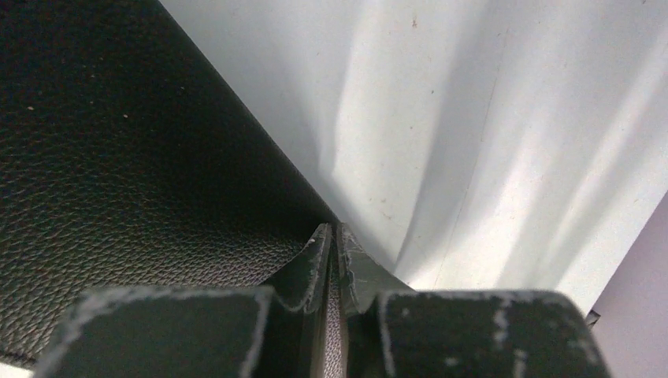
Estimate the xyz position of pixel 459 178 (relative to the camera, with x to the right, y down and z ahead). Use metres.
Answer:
(0.077, -0.007, 0.213)

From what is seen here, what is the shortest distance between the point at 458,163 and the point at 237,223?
0.136 meters

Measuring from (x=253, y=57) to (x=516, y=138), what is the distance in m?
0.182

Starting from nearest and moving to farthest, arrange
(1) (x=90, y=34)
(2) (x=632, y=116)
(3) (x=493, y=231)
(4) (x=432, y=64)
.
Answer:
1. (1) (x=90, y=34)
2. (4) (x=432, y=64)
3. (3) (x=493, y=231)
4. (2) (x=632, y=116)

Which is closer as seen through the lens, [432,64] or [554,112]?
[432,64]

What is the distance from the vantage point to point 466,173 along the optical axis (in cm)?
21.5

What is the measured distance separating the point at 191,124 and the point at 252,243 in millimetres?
55

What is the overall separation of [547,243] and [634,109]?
0.139 meters

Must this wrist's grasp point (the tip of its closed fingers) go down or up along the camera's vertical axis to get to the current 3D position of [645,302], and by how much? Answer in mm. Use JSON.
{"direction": "down", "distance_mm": 157}

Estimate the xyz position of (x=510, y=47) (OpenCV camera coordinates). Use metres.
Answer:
(0.096, -0.078, 0.184)

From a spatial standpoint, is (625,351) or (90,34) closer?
(90,34)

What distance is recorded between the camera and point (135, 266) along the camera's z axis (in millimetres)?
125

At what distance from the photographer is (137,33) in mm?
99

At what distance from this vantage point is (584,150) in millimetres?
282

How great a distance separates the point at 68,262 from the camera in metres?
0.113

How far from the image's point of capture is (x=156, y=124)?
11.0cm

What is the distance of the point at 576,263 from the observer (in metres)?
0.401

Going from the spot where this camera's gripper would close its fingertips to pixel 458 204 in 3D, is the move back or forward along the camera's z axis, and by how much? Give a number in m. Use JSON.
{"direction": "forward", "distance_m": 0.077}

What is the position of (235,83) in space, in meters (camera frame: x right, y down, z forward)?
(-0.037, -0.038, 0.123)

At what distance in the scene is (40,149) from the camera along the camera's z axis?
9.8 centimetres

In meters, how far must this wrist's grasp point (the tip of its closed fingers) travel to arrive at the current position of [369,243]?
0.054

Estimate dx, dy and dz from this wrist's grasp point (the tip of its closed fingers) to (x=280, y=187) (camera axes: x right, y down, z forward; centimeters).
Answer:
(-2.2, -2.0, -0.7)

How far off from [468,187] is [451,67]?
0.085 meters

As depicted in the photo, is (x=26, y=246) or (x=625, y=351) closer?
(x=26, y=246)

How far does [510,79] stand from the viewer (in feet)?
0.641

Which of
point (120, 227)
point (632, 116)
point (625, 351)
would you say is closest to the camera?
point (120, 227)
